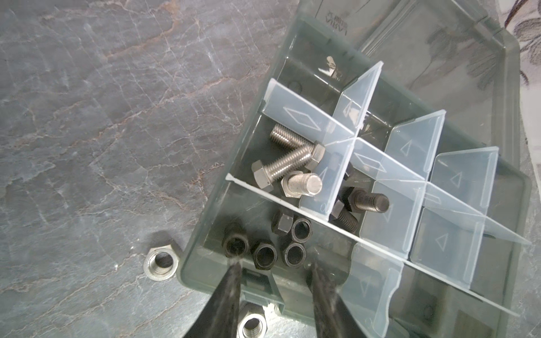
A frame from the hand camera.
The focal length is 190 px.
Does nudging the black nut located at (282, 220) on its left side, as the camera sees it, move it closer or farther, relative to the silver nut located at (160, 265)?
Farther.
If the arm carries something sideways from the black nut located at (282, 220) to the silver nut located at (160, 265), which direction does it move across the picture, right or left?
Left.
